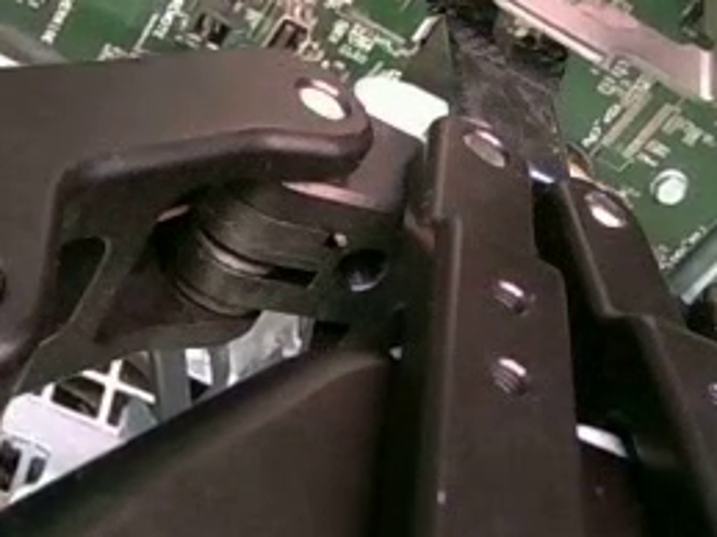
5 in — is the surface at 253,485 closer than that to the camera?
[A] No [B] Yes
[B]
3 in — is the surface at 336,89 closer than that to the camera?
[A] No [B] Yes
[A]
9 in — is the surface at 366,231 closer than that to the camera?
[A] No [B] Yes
[B]
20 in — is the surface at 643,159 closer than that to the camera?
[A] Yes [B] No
[A]
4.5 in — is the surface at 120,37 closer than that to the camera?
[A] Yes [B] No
[B]
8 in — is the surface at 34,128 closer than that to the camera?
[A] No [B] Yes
[B]
